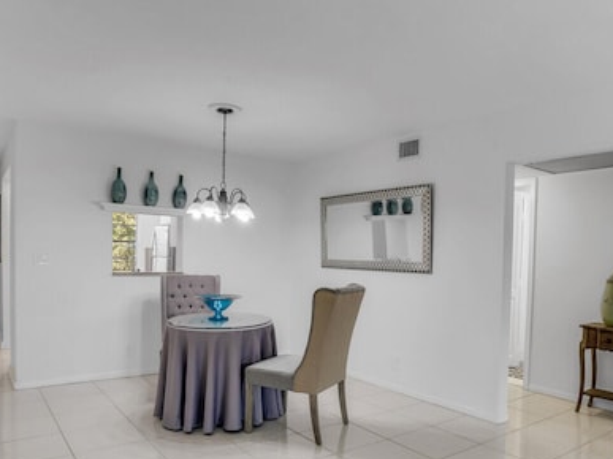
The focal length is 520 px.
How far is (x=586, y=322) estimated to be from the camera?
14.7 ft

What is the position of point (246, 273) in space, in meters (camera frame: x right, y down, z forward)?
(-0.68, 0.49, 6.15)

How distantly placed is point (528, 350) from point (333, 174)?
2.66 m

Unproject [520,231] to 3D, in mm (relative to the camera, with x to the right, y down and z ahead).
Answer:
(2408, 23, 5751)

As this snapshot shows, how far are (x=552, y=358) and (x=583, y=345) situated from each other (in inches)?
27.6

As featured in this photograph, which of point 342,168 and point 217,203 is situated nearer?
point 217,203

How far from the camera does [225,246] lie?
5993 mm

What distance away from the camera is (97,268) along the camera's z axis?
17.2 feet

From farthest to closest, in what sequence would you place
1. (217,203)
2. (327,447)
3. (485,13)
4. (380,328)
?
1. (380,328)
2. (217,203)
3. (327,447)
4. (485,13)

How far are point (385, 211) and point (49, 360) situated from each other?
3.36m

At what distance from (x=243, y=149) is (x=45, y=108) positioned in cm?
205

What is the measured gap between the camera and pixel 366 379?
524 cm

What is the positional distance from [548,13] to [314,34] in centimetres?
110

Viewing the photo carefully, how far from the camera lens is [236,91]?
11.8ft

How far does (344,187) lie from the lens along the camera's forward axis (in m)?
5.58

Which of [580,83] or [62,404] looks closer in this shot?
[580,83]

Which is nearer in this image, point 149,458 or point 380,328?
point 149,458

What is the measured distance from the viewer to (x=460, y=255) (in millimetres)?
4285

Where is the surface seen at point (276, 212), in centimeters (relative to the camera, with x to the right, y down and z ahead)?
(-35, -21, 638)

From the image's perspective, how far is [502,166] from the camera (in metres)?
3.92

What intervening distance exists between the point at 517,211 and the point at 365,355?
90.9 inches

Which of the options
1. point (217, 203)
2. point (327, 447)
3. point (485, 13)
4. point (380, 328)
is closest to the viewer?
point (485, 13)

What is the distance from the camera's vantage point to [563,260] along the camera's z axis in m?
4.66
